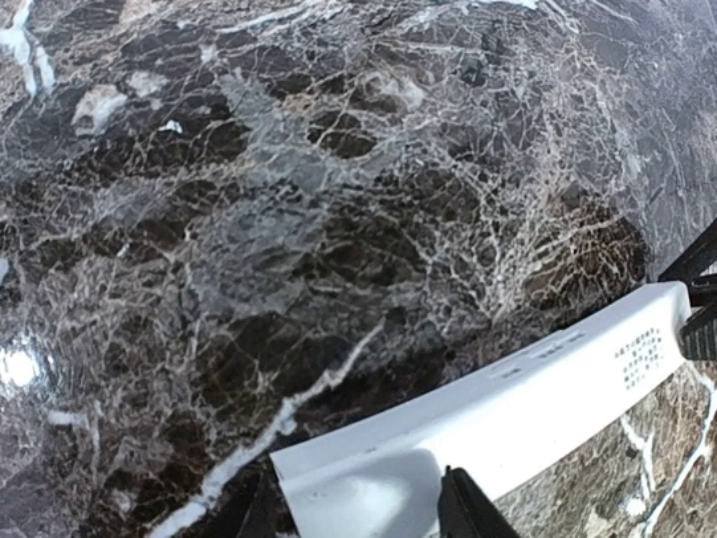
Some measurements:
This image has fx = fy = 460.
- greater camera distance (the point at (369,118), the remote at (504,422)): The point at (369,118).
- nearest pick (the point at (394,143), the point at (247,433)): The point at (247,433).
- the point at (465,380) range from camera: 12.3 cm.
